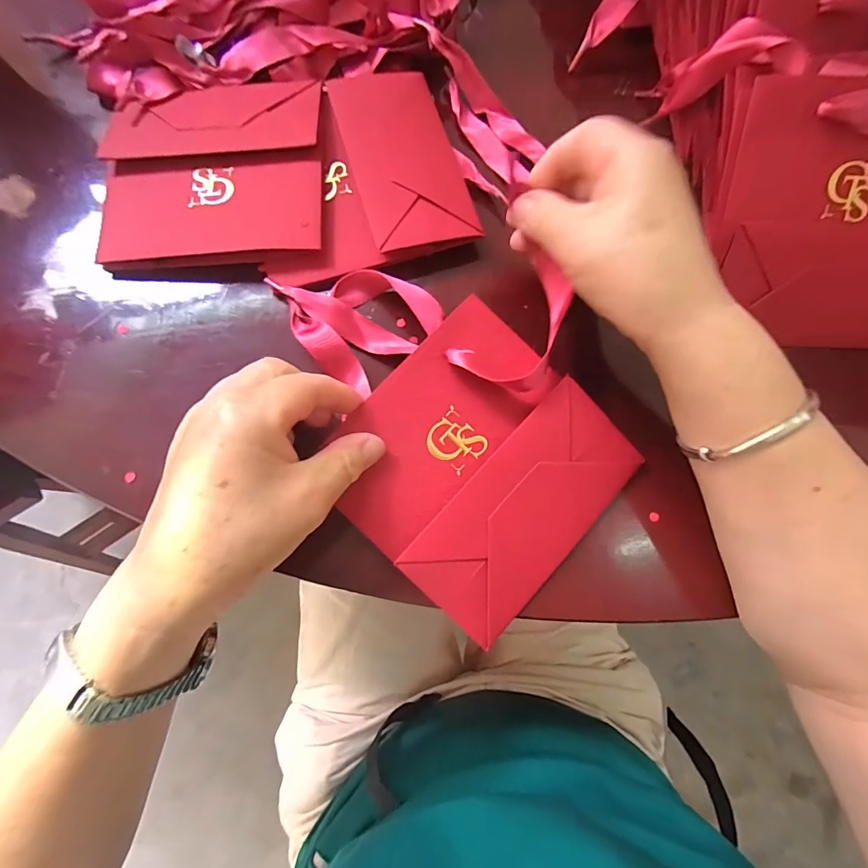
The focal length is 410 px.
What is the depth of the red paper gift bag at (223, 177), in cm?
26.7
